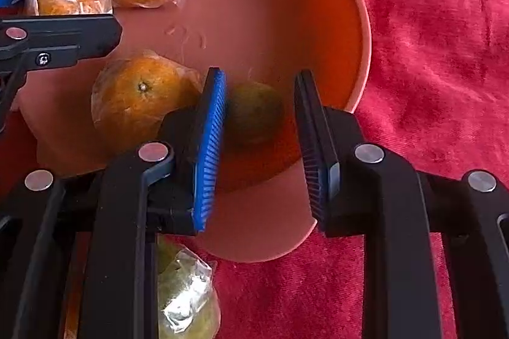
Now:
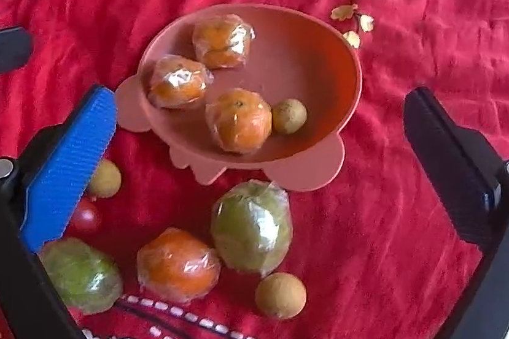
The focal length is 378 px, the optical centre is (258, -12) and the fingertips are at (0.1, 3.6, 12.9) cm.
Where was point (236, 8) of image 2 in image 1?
out of view
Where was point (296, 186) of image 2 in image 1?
[233, 254]
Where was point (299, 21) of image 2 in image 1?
out of view
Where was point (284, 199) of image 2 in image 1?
[206, 272]
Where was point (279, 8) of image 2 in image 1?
out of view
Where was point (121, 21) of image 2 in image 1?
out of view
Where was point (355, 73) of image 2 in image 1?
[360, 30]
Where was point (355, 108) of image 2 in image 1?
[360, 94]
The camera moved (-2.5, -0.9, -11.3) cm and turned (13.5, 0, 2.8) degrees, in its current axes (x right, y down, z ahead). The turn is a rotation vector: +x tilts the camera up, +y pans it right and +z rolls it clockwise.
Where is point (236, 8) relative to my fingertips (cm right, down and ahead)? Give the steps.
Same point in image 1: out of view, so can't triangulate
Estimated depth ~ 30.1 cm
Right of the camera = (x - centre x) * depth / focal length = (236 - 258) * 30.1 / 378 = -1.8 cm
Down from the camera = (y - centre y) * depth / focal length = (8 - (-12)) * 30.1 / 378 = 1.6 cm
From the fingertips = (right, down, depth) - fingertips = (-1.8, 1.6, 30.1) - (0.1, 3.6, 12.9) = (-1.9, -2.0, 17.2) cm
Would the fingertips close on that exact spot? no
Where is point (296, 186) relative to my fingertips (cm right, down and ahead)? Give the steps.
Same point in image 1: (233, 254)
Lens distortion: large, but it has little effect on this depth
Corrected for the turn = (233, 254) rotated by (-13.5, 0, -2.8) degrees = (246, 419)
Shift in y = 419 - 186 = 233 px
Pixels from centre = 419 - (-12) = 431 px
Depth = (focal length * move down - pixels from centre * move ahead) / shift = (378 * (-0.9) - 431 * (-11.3)) / 233 = (-340.2 - (-4870.3)) / 233 = 4530.1 / 233 = 19.4 cm
Right of the camera ~ 2.2 cm
Down from the camera ~ 11.3 cm
From the fingertips = (right, down, depth) - fingertips = (2.2, 11.3, 19.4) - (0.1, 3.6, 12.9) = (2.1, 7.7, 6.5) cm
Would the fingertips close on that exact spot? no
